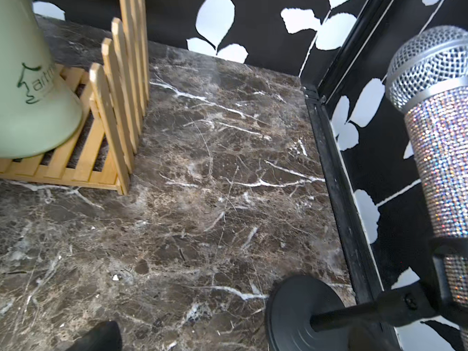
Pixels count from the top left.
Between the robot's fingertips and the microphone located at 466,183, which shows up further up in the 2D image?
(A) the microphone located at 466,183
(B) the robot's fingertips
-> A
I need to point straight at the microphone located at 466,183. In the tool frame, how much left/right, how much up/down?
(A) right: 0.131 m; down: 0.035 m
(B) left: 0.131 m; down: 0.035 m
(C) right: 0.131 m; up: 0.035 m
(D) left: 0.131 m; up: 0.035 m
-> C
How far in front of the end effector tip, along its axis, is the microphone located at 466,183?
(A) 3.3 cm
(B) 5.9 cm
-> B
